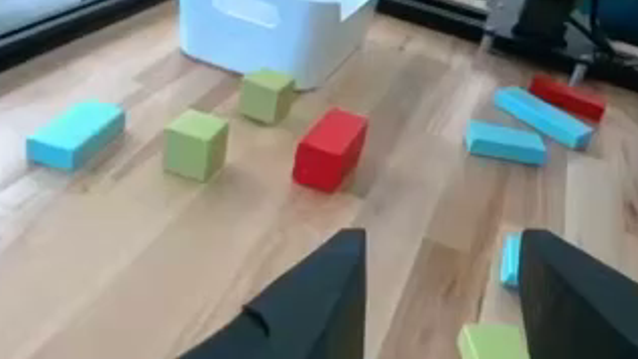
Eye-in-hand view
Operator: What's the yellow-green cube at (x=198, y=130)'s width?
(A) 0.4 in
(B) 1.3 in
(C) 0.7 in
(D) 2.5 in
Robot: (B)
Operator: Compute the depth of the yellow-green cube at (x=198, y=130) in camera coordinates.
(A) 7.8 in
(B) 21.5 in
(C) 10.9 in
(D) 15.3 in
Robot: (D)
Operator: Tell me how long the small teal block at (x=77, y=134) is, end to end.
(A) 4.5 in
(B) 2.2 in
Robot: (B)
